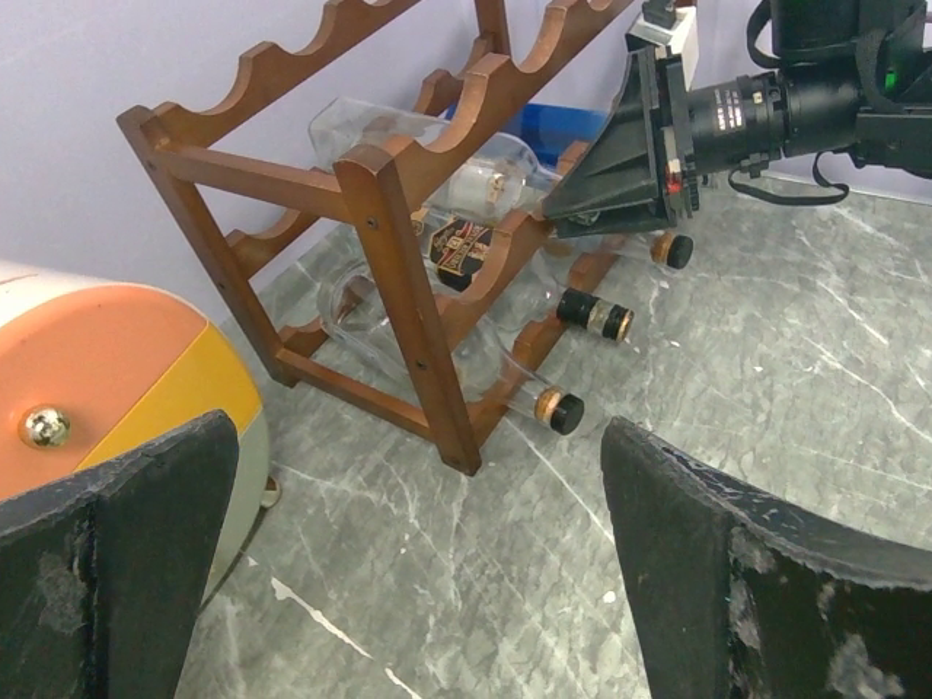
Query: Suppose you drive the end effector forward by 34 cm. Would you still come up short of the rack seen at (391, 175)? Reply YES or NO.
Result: NO
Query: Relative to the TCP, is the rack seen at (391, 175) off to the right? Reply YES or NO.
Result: NO
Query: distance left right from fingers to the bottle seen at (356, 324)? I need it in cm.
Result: left 7.6 cm
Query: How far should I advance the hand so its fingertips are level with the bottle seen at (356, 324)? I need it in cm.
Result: approximately 30.5 cm
